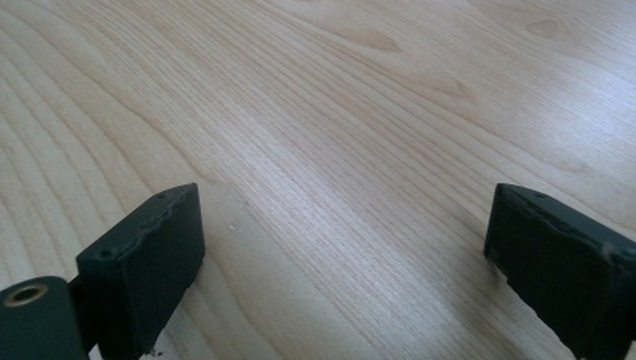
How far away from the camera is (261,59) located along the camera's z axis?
13.5 centimetres

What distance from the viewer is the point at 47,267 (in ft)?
0.31

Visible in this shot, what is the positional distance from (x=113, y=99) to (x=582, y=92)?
0.18 meters

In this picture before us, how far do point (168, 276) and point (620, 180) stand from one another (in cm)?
14.1

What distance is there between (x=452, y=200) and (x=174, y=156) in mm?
96

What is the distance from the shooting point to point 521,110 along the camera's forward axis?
0.12 metres

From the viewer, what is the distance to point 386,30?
0.469ft

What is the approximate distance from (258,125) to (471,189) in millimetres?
78

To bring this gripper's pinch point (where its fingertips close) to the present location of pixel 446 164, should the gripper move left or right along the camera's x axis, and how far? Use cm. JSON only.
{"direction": "right", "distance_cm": 3.6}

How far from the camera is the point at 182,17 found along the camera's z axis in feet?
0.49

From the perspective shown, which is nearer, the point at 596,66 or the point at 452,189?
the point at 452,189

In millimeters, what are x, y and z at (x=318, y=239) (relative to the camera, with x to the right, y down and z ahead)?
(1, 18, 101)

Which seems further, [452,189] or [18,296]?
[452,189]

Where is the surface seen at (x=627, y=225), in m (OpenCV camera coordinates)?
(0.099, 0.014, 0.103)

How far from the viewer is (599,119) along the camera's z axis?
12.0 cm

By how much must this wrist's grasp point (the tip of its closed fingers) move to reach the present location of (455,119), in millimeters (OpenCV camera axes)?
(43, -31, 8)

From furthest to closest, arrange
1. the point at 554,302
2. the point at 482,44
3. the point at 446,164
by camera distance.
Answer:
the point at 482,44 > the point at 446,164 > the point at 554,302

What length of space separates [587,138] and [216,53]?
0.481 ft

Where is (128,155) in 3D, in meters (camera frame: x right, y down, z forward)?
(-0.066, -0.009, 0.114)

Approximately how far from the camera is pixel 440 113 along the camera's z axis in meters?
0.12

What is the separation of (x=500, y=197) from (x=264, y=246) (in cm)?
6.7

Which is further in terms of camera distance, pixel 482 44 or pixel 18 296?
pixel 482 44

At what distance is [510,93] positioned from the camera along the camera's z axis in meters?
0.13

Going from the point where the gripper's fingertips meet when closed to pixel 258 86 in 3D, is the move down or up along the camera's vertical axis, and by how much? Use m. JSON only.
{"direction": "up", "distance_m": 0.045}

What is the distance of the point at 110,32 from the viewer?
5.67 inches

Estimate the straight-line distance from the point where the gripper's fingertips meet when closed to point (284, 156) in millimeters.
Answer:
26

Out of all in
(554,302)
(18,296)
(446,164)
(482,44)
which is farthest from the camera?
(482,44)
